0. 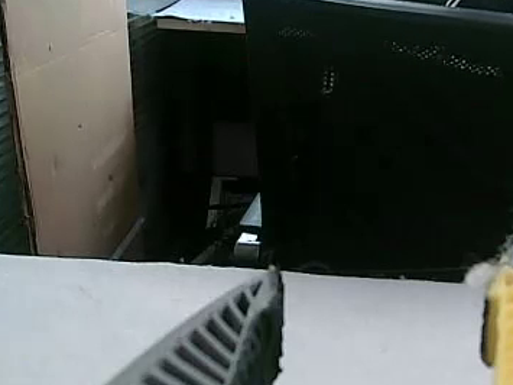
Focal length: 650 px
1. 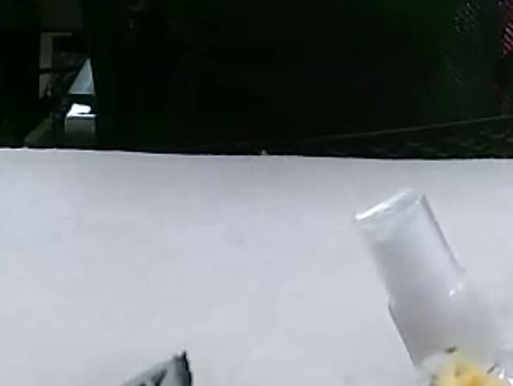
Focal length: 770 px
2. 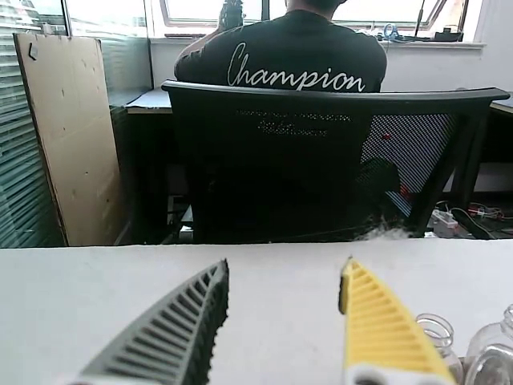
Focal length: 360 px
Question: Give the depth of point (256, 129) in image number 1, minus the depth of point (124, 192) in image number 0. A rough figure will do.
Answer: -0.7 metres

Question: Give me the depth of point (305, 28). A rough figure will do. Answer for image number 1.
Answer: 0.6 metres

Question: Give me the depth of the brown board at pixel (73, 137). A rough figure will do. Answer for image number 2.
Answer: 1.0 metres

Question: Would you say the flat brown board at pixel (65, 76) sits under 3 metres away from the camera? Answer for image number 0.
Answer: yep

